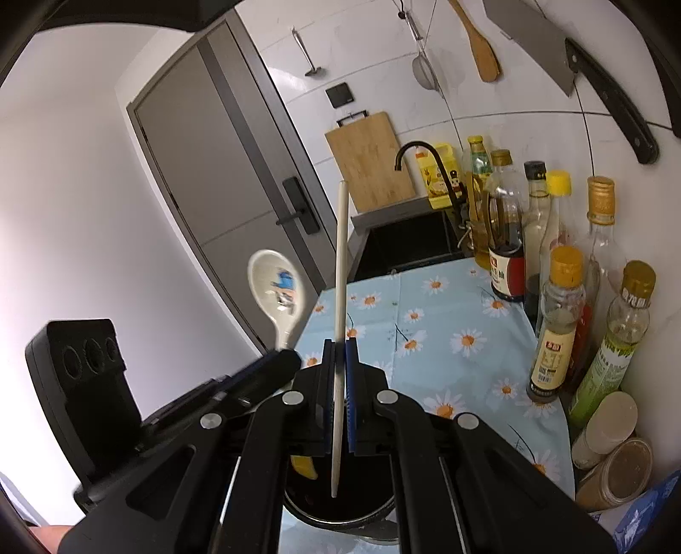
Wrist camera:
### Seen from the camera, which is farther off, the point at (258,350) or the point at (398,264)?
point at (258,350)

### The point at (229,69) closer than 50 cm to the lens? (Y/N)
N

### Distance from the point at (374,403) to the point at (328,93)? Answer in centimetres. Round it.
107

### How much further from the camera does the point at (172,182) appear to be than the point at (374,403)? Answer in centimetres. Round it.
112

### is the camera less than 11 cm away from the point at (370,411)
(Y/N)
Y

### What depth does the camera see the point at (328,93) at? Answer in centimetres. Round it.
82

